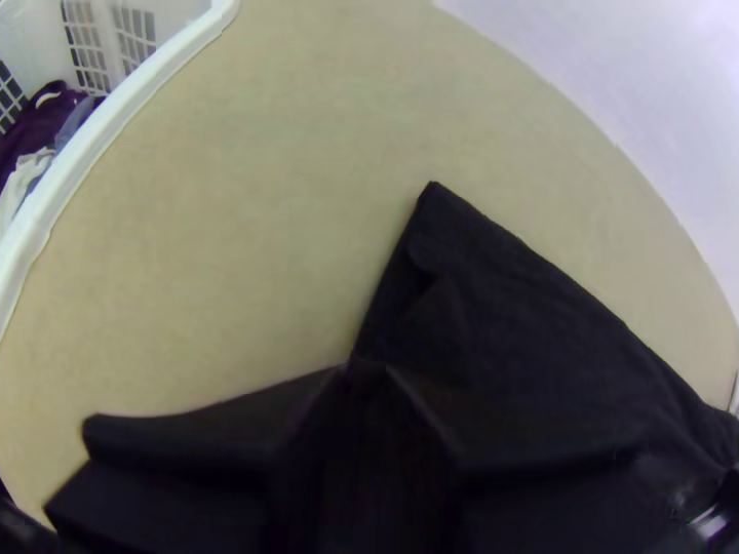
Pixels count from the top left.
[INFO] farther target (the point at column 262, row 324, the point at column 623, row 307): point at column 623, row 307
[INFO] farther target (the point at column 504, row 309, the point at column 170, row 370): point at column 504, row 309
